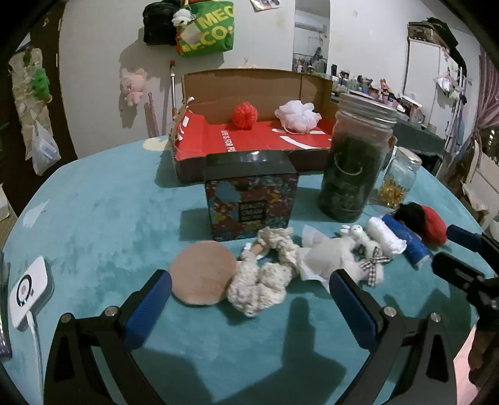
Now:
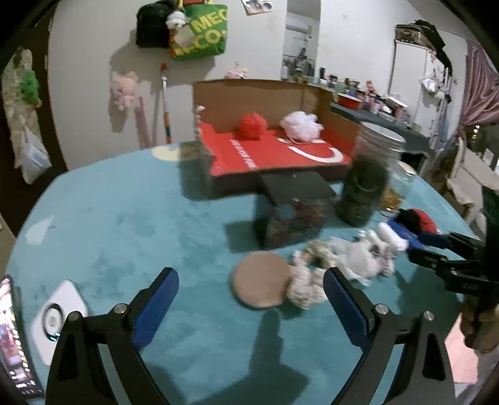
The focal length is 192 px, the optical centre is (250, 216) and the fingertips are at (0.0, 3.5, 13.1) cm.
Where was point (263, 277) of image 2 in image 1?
[199, 269]
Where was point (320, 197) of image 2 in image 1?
[272, 175]
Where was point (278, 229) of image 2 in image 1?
[225, 215]
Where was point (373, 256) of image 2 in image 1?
[355, 258]
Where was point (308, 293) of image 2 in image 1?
[251, 296]
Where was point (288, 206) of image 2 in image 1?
[228, 185]
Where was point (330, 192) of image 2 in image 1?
[292, 171]
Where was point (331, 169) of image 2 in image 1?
[313, 154]
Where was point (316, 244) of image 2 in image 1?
[268, 233]
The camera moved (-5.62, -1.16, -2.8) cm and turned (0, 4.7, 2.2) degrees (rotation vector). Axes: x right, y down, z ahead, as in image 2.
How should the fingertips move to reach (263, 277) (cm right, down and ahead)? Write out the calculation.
Match in image 1: (199, 269)
Lens distortion: small
With the camera's turn undone = (199, 269) rotated by (0, -4.7, -2.2) degrees = (184, 273)
Parallax in x = 184 − 263 = -79 px
Pixels from centre = 184 − 250 = -66 px
Depth = (focal length × move right − pixels from centre × move ahead) ÷ parallax = (192 × (-5.62) − (-66) × (-2.8)) ÷ (-79) = (-1079.04 − 184.8) ÷ (-79) = -1263.84 ÷ (-79) = 16.0 cm
Right of the camera ≈ 1.1 cm
Down from the camera ≈ 5.3 cm
From the fingertips = (right, down, depth) − fingertips = (1.1, 5.3, 16.0) − (0.0, 3.5, 13.1) = (1.1, 1.8, 2.9) cm
Would the fingertips close on that exact spot? no
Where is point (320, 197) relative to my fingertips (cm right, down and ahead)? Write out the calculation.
Match in image 1: (272, 175)
Lens distortion: small
With the camera's turn undone = (272, 175) rotated by (0, -4.7, -2.2) degrees = (255, 175)
Parallax in x = 255 − 320 = -65 px
Pixels from centre = 255 − 250 = 5 px
Depth = (focal length × move right − pixels from centre × move ahead) ÷ parallax = (192 × (-5.62) − 5 × (-2.8)) ÷ (-65) = (-1079.04 − (-14)) ÷ (-65) = -1065.04 ÷ (-65) = 16.4 cm
Right of the camera ≈ 6.3 cm
Down from the camera ≈ -1.7 cm
From the fingertips = (right, down, depth) − fingertips = (6.3, -1.7, 16.4) − (0.0, 3.5, 13.1) = (6.3, -5.2, 3.3) cm
Would the fingertips close on that exact spot? no
